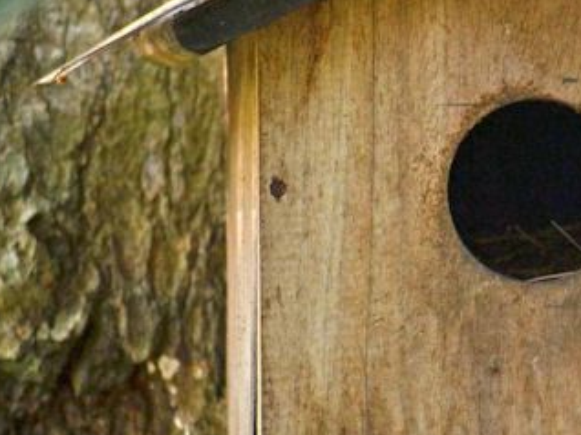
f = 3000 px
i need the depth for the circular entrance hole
about 0.888 m
